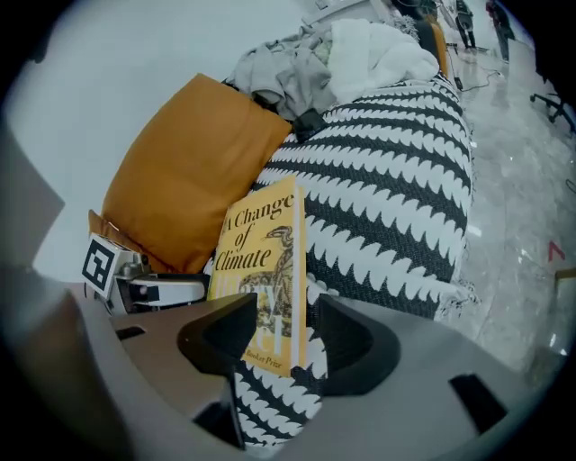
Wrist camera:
1. I'd like the distance from the camera to the surface at column 246, row 104. [inches]
It's 11.1 in away.
2. Give the depth of the surface at column 194, row 218 relative to the camera. [inches]
Looks like 10.6 in.
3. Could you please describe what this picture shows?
A gripper is at a yellow book on a black-and-white patterned cover, with an orange-brown cushion and some bunched-up fabric nearby.
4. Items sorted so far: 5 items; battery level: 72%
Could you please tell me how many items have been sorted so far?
5 items
5. does the camera sit more than 2.8 in from the book seen at column 261, row 251
yes
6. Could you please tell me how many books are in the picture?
One book
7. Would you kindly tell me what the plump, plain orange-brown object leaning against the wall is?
It is a cushion.
8. Give me the direct distance from the surface at column 315, row 173 to the book seen at column 261, row 251. [inches]
approx 5.9 in
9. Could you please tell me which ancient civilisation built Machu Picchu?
Machu Picchu was built by the Inca civilisation in the fifteenth century.
